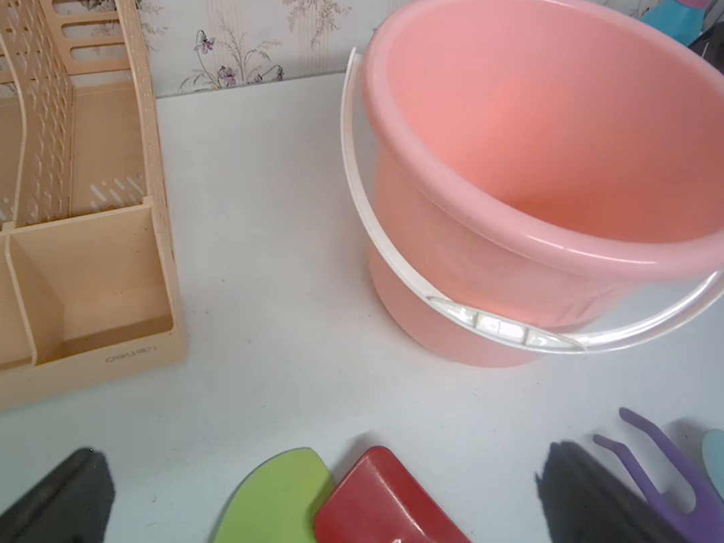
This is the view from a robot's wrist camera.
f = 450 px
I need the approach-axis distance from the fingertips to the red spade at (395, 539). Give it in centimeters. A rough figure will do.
~9 centimetres.
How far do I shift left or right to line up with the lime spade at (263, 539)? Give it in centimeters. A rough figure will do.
Left: 4 centimetres.
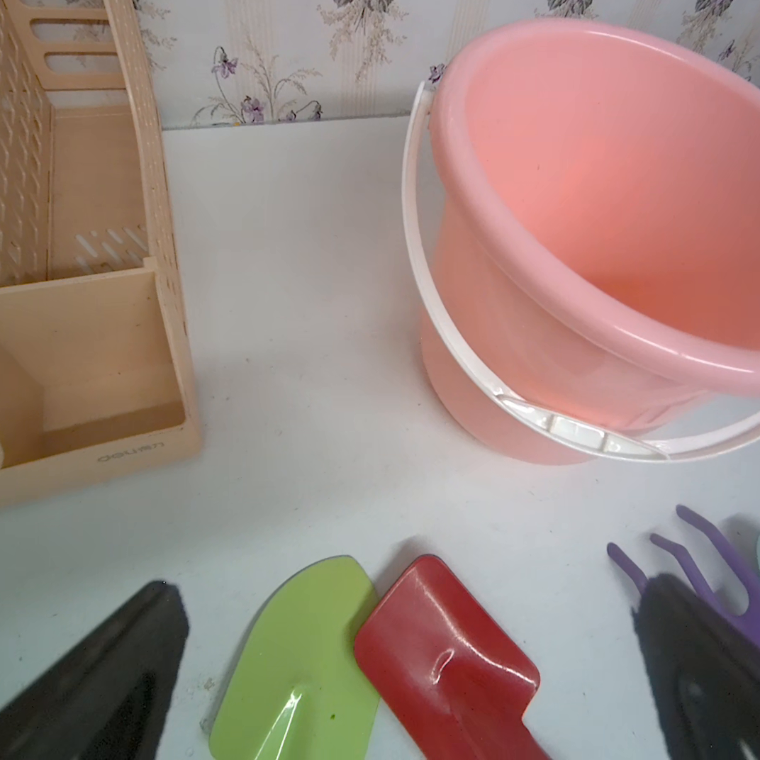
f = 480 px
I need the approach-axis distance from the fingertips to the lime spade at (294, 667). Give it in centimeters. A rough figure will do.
~8 centimetres.
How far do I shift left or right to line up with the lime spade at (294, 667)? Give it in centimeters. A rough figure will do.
Left: 6 centimetres.
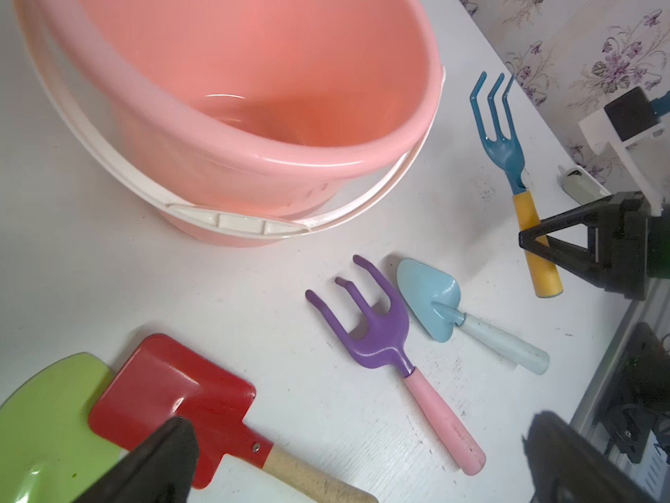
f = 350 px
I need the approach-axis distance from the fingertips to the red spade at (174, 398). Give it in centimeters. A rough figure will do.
~11 centimetres.
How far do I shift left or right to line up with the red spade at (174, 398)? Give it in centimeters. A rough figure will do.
Left: 13 centimetres.
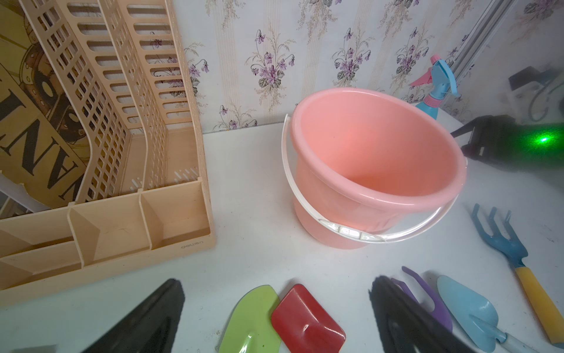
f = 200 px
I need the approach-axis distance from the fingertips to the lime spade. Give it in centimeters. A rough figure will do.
~10 centimetres.
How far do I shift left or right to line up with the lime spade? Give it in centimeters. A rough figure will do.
Left: 3 centimetres.
